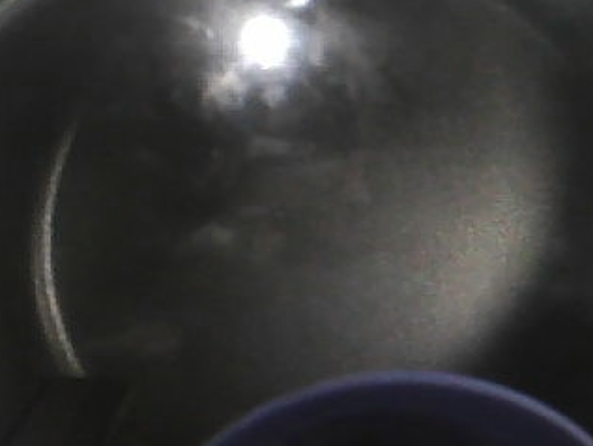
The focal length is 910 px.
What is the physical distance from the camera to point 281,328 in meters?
0.226

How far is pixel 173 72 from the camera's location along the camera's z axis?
0.694ft

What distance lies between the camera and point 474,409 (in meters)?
0.104

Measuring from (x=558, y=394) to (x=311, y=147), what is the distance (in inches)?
3.33

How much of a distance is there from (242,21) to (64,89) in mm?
41

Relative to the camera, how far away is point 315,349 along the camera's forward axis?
22.7 centimetres

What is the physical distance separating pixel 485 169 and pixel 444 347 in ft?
0.150

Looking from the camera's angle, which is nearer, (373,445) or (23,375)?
(373,445)

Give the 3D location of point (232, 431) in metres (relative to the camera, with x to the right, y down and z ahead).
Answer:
(-0.007, 0.023, 0.102)

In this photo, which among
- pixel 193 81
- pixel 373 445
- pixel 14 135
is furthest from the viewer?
pixel 193 81

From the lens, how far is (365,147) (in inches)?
8.59

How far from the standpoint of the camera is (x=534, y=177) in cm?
22.0

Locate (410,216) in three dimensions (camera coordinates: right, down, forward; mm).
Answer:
(28, -2, 222)

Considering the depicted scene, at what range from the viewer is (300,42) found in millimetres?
212

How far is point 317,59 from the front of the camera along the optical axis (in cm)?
21.3

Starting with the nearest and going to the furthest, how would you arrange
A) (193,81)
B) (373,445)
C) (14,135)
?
1. (373,445)
2. (14,135)
3. (193,81)

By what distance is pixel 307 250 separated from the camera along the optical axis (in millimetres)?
223

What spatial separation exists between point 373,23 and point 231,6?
32 mm

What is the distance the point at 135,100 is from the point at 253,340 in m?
0.063

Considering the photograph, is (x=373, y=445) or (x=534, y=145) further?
(x=534, y=145)

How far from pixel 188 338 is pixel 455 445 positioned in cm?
12.5

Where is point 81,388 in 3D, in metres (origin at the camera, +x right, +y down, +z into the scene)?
(-0.024, 0.019, 0.106)

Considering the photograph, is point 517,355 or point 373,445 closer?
point 373,445
